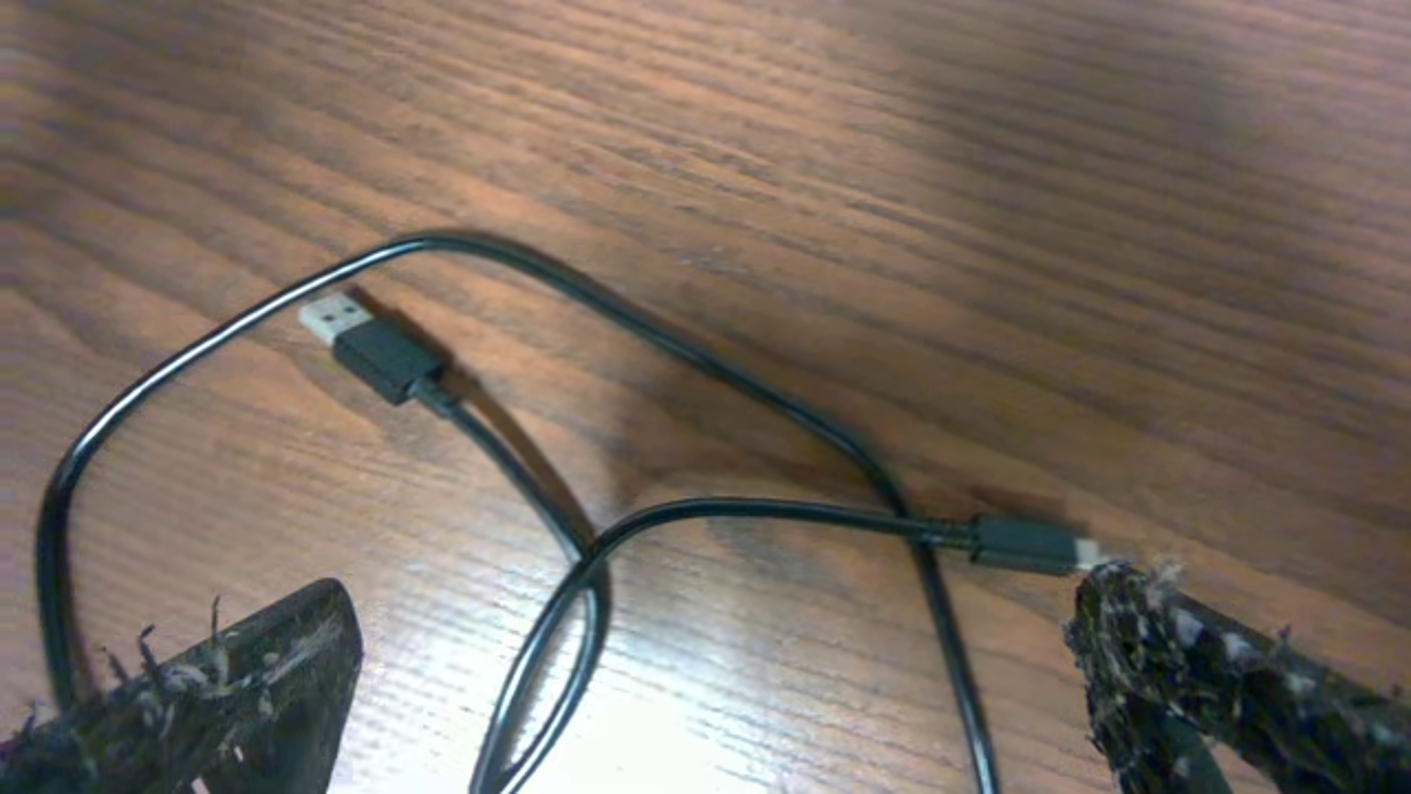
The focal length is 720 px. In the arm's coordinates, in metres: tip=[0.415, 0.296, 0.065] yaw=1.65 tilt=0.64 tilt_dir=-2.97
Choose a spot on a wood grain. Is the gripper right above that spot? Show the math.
Wood grain: pixel (1021, 217)
Spot straight below the gripper: (721, 612)
Gap right in the image ≈ 0.071 m
Gap up in the image ≈ 0.092 m
Image right, in the arm's axes = (cos(yaw), sin(yaw)) = (cos(1.65), sin(1.65)) = (-0.079, 0.997)
Image up, in the arm's axes = (-sin(yaw), cos(yaw)) = (-0.997, -0.079)
Move = gap right × image right + gap up × image up = 0.071 × (-0.079, 0.997) + 0.092 × (-0.997, -0.079) = (-0.097, 0.064) m
New position = tip + move = (0.415, 0.296) + (-0.097, 0.064) = (0.318, 0.360) m
Length of the move = √((-0.097)² + 0.064²) = 0.116 m
Lined up (within 0.02 m)? 0.116 ≥ 0.02, so no
